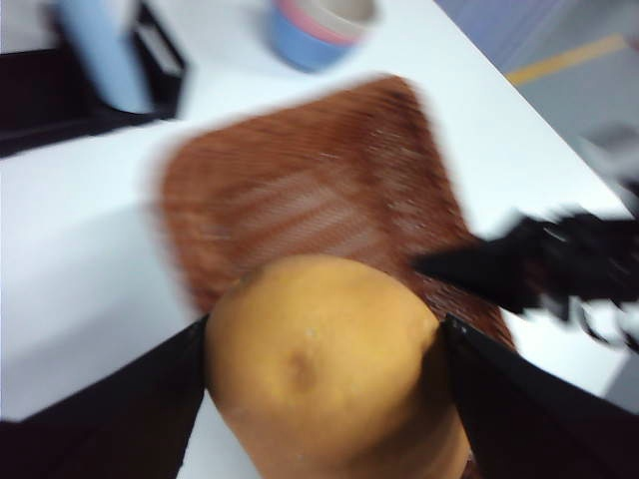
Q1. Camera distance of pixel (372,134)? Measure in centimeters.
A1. 43.2

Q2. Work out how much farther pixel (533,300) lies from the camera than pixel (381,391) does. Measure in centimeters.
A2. 21.1

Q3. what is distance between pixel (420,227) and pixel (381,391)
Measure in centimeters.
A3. 33.9

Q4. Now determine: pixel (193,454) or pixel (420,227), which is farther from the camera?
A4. pixel (420,227)

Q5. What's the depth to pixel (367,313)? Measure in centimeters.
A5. 11.1

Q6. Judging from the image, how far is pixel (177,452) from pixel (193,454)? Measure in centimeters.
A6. 29.1

